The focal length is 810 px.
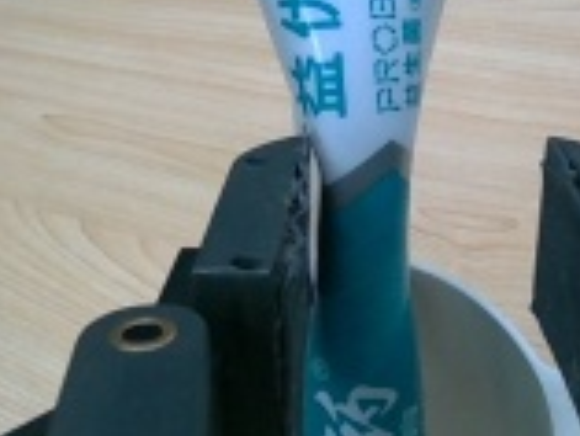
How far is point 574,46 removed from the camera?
14.26 inches

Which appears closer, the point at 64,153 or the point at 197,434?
the point at 197,434

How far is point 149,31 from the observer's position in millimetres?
440

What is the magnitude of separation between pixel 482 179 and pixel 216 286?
0.801 feet

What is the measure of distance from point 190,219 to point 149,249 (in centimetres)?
2.0

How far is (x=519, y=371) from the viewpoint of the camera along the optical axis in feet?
0.351

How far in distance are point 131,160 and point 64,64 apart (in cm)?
10.6

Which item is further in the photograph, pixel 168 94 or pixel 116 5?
pixel 116 5

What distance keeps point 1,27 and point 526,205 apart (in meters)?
0.329

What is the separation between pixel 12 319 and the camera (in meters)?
0.291

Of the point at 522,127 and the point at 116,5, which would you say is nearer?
the point at 522,127

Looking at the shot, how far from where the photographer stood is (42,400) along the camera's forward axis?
0.263 m

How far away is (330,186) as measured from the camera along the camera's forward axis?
0.309 ft

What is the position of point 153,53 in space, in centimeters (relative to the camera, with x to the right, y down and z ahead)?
(-7.0, -8.6, 41.9)

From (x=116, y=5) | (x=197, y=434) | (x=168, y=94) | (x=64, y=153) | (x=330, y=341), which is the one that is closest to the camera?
(x=197, y=434)

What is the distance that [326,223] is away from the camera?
9.5cm

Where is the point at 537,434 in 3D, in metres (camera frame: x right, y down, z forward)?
(0.031, 0.027, 0.099)

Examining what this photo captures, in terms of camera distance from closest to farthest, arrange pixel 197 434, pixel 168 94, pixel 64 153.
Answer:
pixel 197 434 < pixel 64 153 < pixel 168 94

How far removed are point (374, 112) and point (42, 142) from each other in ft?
1.011

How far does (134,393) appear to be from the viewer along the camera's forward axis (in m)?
0.063

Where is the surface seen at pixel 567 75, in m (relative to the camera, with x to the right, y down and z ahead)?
(0.123, -0.063, 0.344)

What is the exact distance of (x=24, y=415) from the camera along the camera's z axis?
0.855ft

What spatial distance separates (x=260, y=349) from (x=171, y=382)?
1.1 cm
